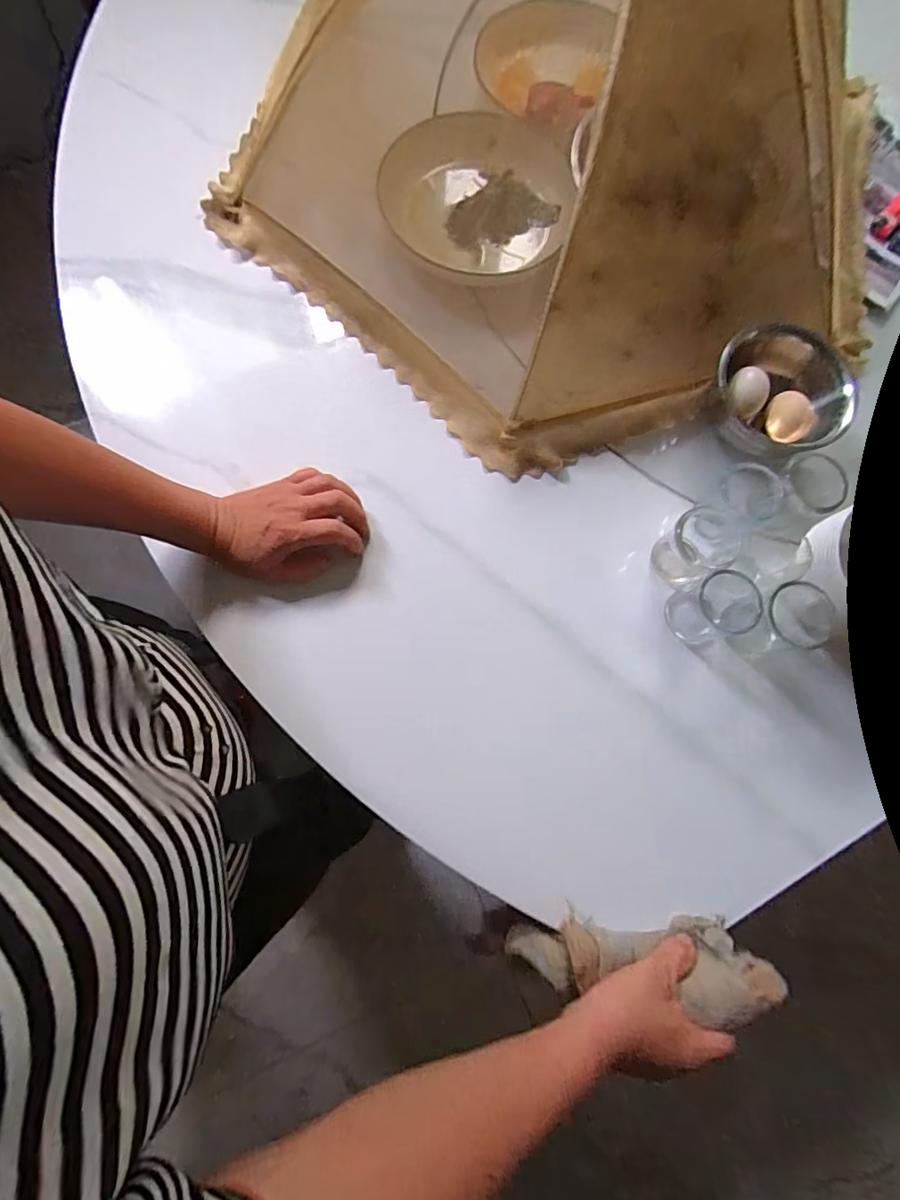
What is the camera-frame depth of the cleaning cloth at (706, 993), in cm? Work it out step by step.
Edges: (510, 929), (788, 991)
Physical size parallel to the image plane: about 22.0 cm
Apparent size = sqrt((788 - 510)^2 + (991 - 929)^2) = 285 px
Focal length: about 510 px
Distance = focal length * physical size / apparent size = 510 * 22.0 / 285 = 39.4 cm
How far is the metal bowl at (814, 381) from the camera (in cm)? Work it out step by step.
Edges: (716, 391), (858, 391)
Physical size parallel to the image plane: about 13.8 cm
Apparent size = 858 - 716 = 142 px
Distance = focal length * physical size / apparent size = 510 * 13.8 / 142 = 49.6 cm
